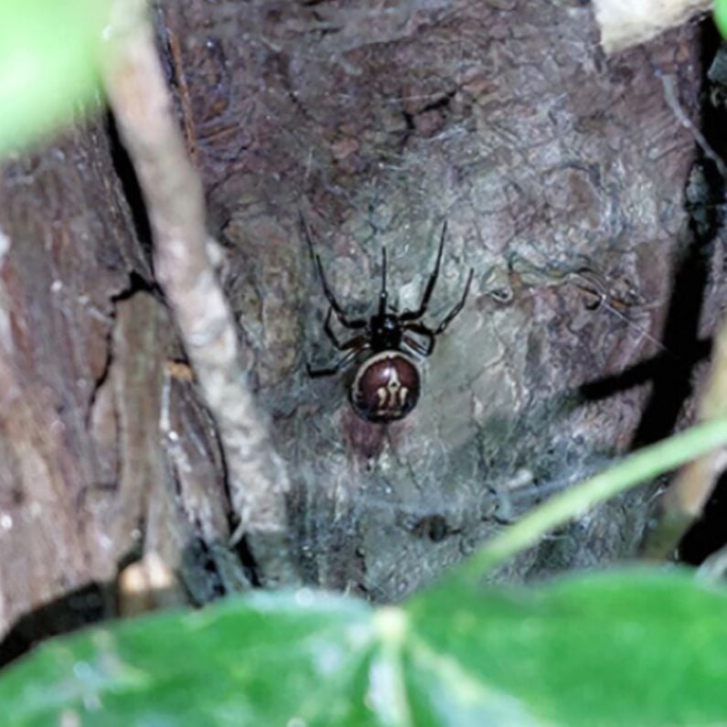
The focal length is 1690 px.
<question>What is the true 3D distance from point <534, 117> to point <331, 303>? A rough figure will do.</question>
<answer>roughly 1in</answer>
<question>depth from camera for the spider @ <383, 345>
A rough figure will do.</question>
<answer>Close to 7in.</answer>
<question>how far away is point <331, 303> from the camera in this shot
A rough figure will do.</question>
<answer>Roughly 7in from the viewpoint.</answer>
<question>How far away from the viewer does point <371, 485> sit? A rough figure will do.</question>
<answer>It's about 7in away.</answer>
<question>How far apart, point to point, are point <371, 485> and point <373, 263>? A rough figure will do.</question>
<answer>Estimated: 1in.</answer>
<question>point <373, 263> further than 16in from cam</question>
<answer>Nope</answer>
